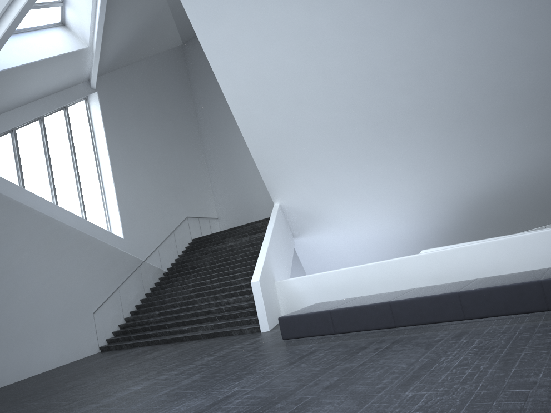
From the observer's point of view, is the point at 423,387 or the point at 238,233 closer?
the point at 423,387

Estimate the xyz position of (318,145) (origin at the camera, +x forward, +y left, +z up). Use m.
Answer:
(14.66, -1.27, 1.80)

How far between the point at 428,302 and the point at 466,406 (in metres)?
3.56

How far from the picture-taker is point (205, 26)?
12.4m

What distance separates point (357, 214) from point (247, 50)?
274 inches

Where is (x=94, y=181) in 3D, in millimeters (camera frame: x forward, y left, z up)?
(18729, 6861, 949)

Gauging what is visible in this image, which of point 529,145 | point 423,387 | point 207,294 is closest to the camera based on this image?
point 423,387

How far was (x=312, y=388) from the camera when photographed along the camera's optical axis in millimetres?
5985

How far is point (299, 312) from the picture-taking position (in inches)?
376

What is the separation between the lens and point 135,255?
19.0 m

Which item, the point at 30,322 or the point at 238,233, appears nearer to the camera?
the point at 30,322

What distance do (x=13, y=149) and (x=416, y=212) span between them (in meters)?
12.8

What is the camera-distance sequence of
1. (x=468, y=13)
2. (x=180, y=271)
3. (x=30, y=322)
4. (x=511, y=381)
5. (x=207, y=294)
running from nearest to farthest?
(x=511, y=381), (x=468, y=13), (x=30, y=322), (x=207, y=294), (x=180, y=271)

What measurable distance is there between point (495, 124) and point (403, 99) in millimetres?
2231

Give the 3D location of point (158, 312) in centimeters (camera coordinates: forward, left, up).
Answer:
(1642, 389, -352)

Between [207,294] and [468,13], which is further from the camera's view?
[207,294]

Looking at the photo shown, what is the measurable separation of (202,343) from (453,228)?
8.57 meters

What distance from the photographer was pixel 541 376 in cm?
469

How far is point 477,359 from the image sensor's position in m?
5.70

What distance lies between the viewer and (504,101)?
11.1m

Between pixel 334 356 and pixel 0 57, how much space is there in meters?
11.4

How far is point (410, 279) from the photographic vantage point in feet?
38.9

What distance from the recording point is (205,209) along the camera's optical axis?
84.2ft
